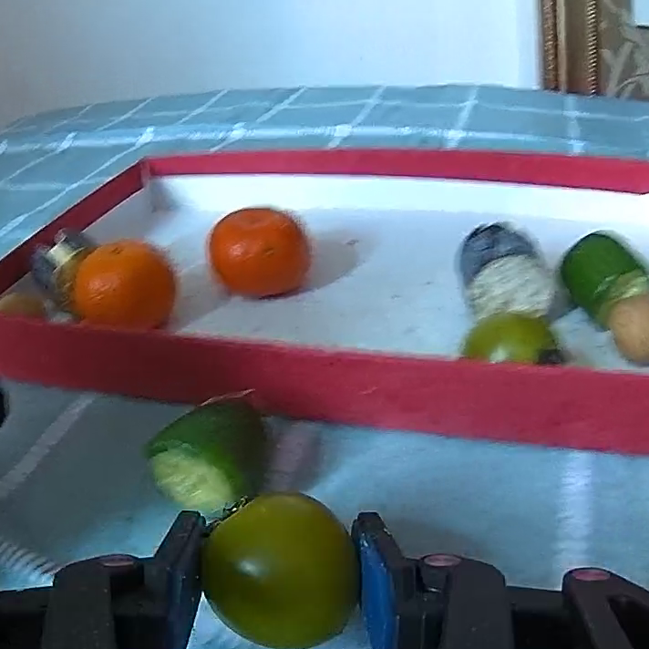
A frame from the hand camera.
Which vertical edge of the picture, right or left, is furthest from the green cylinder seen at (601, 270)? Left
Suppose I rotate this shot 90° counterclockwise to make it portrait. Will the green fruit seen at (282, 566) sit lower or higher in the frame than the green cylinder seen at (601, 270)? Lower
Assuming identical actual sizes, which would cover fewer pixels: the green cylinder seen at (601, 270) or the green fruit seen at (282, 566)? The green cylinder
If the camera's near clipping plane were pushed steadily outward, which of the green cylinder seen at (601, 270) or the green fruit seen at (282, 566) would get clipped first? The green fruit
